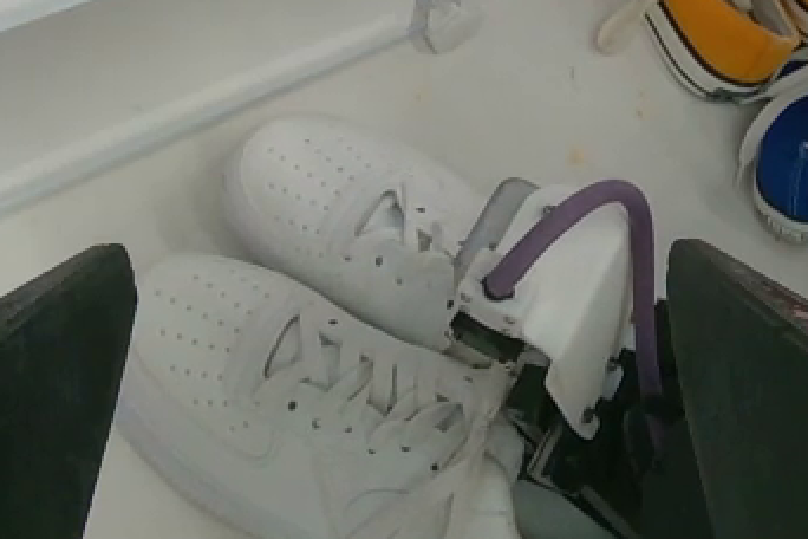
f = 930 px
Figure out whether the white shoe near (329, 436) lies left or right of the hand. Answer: Left
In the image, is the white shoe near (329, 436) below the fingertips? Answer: Yes
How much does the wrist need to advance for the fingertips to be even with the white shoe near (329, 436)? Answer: Roughly 2.6 in
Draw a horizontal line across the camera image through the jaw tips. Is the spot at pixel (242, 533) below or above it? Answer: Below
